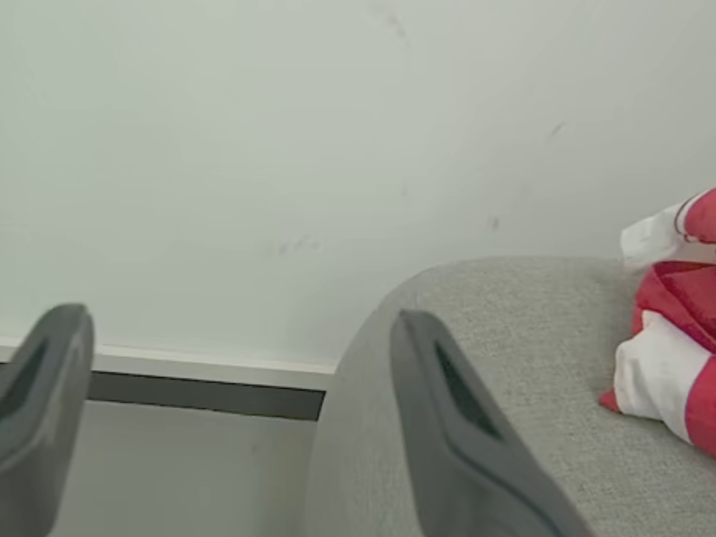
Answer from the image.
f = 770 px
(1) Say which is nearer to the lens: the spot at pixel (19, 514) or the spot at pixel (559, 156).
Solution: The spot at pixel (19, 514).
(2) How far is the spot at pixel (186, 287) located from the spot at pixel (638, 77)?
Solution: 45.5 cm.
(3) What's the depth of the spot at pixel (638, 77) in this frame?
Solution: 68.6 cm.
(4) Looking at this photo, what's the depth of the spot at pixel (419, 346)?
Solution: 9.9 cm.
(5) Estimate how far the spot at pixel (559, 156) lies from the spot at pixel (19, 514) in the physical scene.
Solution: 68.5 cm.
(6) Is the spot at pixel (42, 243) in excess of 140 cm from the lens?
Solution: No.
